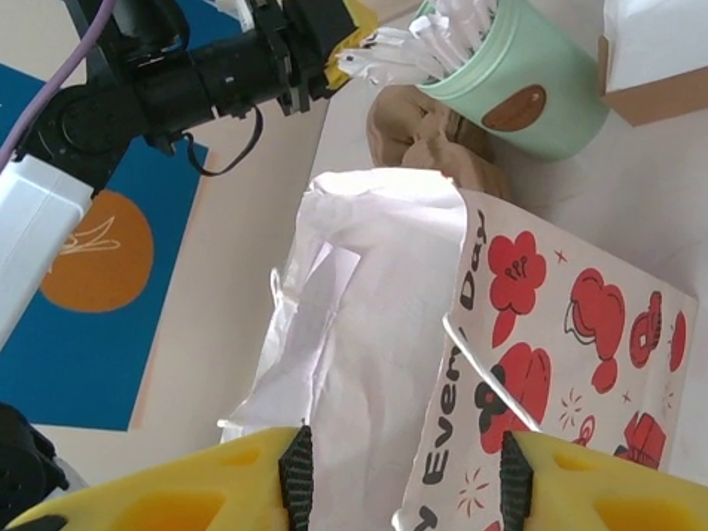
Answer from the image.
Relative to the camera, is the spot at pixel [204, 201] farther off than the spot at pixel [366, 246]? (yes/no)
yes
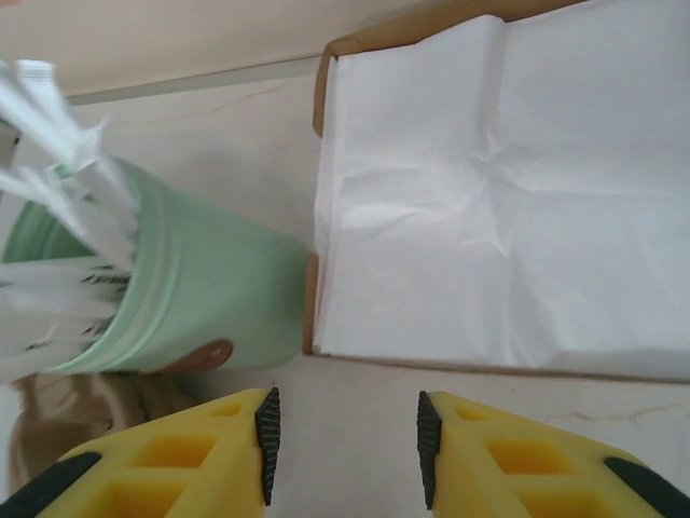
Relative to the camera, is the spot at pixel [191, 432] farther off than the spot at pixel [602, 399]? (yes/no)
no
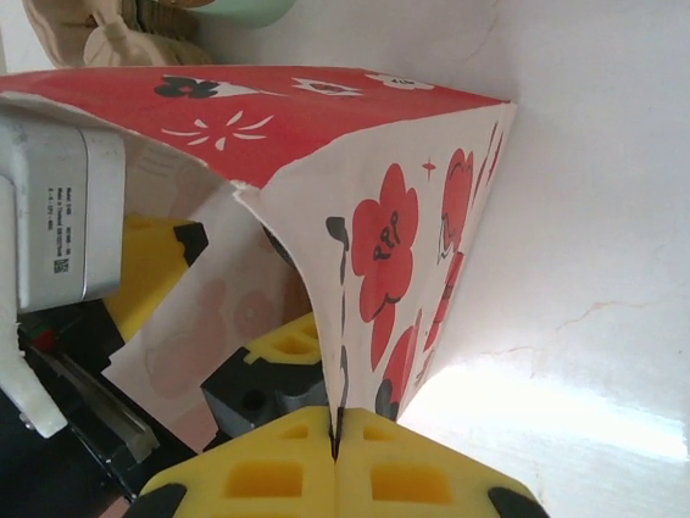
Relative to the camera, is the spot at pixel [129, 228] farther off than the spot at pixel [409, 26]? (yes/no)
no
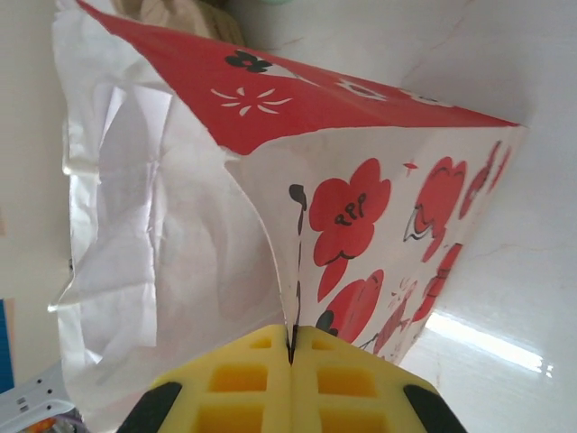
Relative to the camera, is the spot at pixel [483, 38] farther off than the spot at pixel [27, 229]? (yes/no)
no
